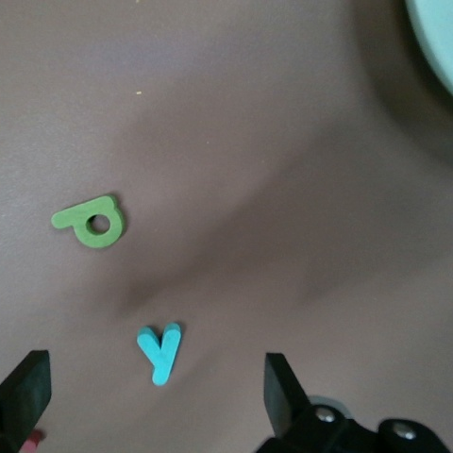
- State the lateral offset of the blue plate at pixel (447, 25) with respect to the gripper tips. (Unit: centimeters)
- About 13.1 centimeters right, I think.
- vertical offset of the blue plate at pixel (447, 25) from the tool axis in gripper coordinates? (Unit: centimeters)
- The gripper should go 15.0 centimeters up.
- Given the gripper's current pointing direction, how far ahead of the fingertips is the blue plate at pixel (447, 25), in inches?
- 0.7 inches forward.
